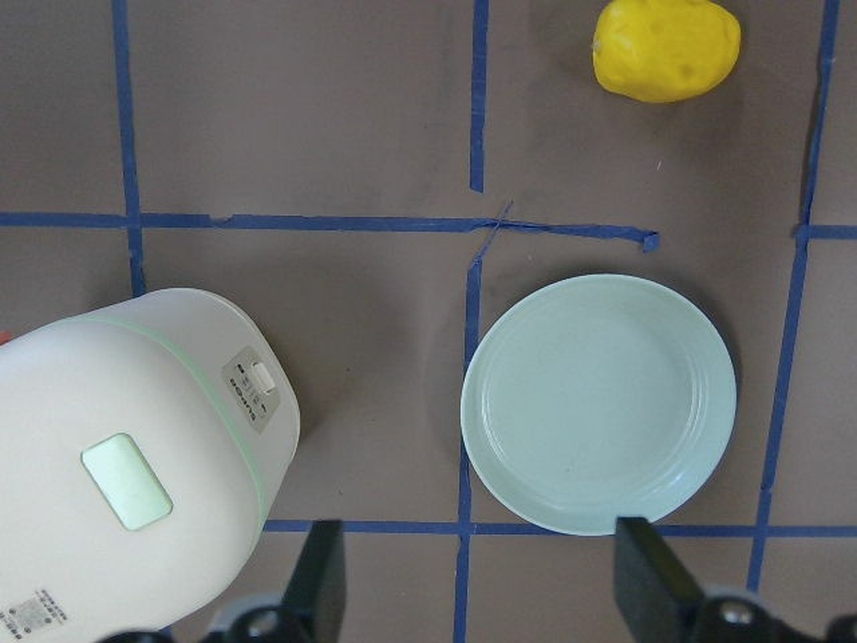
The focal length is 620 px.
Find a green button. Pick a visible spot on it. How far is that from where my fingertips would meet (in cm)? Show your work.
Where the fingertips would meet: pixel (478, 550), depth: about 16.0 cm
Green button: pixel (131, 489), depth: about 29.0 cm
Forward = object depth - fingertip depth = 29.0 - 16.0 = 13.0 cm
Right of the fingertips: about -15.4 cm
Down from the fingertips: about 2.1 cm
Distance = sqrt(forward^2 + right^2 + down^2) = sqrt(13.0^2 + (-15.4)^2 + 2.1^2) = 20.3 cm
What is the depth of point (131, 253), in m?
0.456
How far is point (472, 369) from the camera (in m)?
0.441
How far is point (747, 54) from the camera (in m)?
0.415
